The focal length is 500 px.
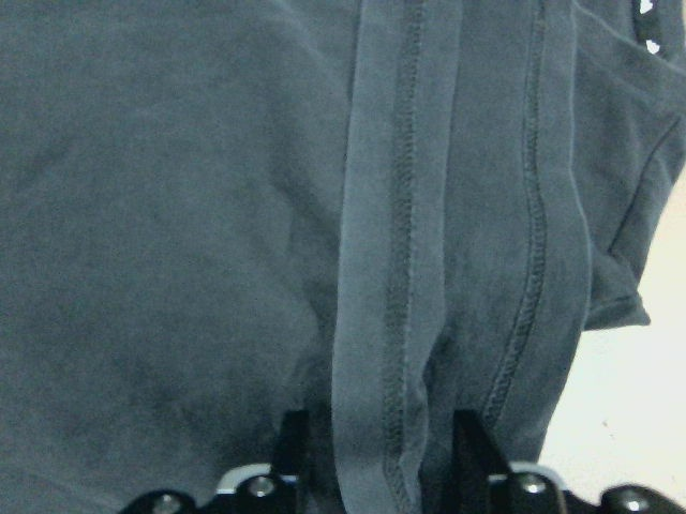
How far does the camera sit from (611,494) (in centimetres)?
9.6

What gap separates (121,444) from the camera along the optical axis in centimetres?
14.3

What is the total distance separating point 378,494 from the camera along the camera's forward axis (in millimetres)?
142

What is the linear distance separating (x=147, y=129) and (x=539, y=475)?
0.479ft

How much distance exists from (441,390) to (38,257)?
0.419 ft

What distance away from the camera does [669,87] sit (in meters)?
0.192

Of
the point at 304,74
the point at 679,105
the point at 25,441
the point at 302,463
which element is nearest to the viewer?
the point at 302,463

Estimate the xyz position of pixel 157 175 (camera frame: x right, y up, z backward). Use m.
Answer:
(-0.058, 0.025, -0.156)

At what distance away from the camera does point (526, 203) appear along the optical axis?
16.6 centimetres

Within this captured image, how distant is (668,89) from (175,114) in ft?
0.605

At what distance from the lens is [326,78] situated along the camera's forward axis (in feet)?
0.539

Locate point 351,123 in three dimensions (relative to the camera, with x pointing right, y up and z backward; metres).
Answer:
(0.003, 0.043, -0.162)

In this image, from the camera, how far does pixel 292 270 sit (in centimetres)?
15.4

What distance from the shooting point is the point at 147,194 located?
15.4cm

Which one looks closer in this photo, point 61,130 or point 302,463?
point 302,463

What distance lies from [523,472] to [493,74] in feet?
0.437

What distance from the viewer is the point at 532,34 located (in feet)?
0.603

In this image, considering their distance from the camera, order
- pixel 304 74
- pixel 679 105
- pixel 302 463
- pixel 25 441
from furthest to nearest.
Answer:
pixel 679 105 > pixel 304 74 > pixel 25 441 > pixel 302 463

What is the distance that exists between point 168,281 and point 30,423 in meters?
0.055

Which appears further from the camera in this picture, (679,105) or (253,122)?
(679,105)

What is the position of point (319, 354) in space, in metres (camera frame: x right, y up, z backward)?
(-0.007, -0.030, -0.149)

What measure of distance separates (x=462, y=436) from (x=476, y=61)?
12.7 centimetres

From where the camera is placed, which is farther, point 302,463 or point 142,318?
point 142,318
